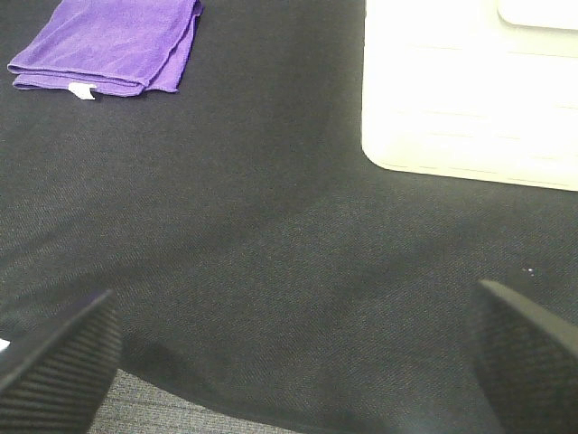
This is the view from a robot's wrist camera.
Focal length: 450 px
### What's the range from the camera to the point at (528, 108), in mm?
332 mm

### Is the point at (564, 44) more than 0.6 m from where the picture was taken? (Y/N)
N

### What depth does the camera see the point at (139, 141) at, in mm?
452 mm

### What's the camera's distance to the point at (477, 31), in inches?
11.3 in

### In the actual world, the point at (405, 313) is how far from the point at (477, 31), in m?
0.203 m

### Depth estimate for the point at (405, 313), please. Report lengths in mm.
346 mm

